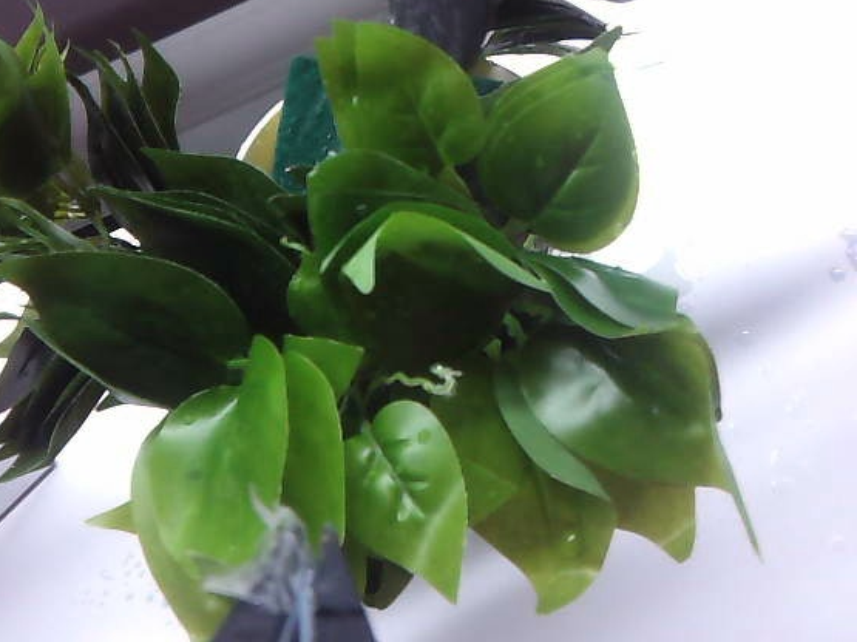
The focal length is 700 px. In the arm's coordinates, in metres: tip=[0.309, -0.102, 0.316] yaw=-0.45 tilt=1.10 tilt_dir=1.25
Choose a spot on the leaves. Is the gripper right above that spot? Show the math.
Leaves: at (396, 272)
Where the gripper would land: below the picture
Gap right in the picture ≈ 0.002 m
Gap up in the picture ≈ 0.076 m
Picture right, in the arm's axes = (cos(yaw), sin(yaw)) = (cos(-0.45), sin(-0.45)) = (0.900, -0.435)
Picture up, in the arm's axes = (-sin(yaw), cos(yaw)) = (0.435, 0.900)
Move = gap right × picture right + gap up × picture up = 0.002 × (0.900, -0.435) + 0.076 × (0.435, 0.900) = (0.035, 0.068) m
Goal = tip + move = (0.309, -0.102) + (0.035, 0.068) = (0.344, -0.034) m
Length of the move = √(0.035² + 0.068²) = 0.076 m
Lined up (within 0.02 m)? 0.076 ≥ 0.02, so no
